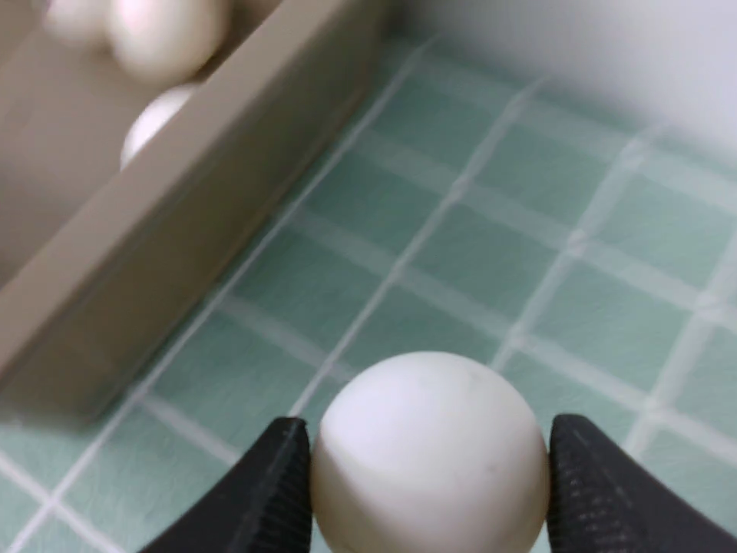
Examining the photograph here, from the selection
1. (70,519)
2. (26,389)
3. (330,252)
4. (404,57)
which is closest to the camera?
(26,389)

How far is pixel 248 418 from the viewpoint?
199 millimetres

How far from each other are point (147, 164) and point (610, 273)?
5.39 inches

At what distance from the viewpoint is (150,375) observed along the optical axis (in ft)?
0.683

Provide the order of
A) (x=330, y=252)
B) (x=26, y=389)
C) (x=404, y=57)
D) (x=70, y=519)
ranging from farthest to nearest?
(x=404, y=57)
(x=330, y=252)
(x=70, y=519)
(x=26, y=389)

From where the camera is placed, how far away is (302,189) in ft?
0.762

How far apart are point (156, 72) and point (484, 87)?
4.55 inches

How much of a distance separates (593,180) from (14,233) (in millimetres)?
189

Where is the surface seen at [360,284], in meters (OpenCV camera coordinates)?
(-0.002, 0.002, 0.213)

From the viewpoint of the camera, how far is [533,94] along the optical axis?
0.237m

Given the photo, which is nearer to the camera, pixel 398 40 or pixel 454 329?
pixel 454 329

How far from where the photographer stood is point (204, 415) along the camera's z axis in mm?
201

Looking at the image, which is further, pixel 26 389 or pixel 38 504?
pixel 38 504

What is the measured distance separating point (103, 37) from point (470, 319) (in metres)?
0.177

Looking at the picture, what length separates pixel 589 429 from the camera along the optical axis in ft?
0.351

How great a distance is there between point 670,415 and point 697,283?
4.1cm

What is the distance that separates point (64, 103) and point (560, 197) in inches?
7.03

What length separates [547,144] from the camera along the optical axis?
227 millimetres

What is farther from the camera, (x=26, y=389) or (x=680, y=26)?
(x=680, y=26)

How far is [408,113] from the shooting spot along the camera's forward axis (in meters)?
0.241

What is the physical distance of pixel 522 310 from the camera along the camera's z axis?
20.2 centimetres

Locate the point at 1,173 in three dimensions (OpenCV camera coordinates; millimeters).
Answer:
(-126, -35, 249)

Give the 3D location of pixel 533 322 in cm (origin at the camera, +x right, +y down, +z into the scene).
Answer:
(4.8, 1.4, 20.0)
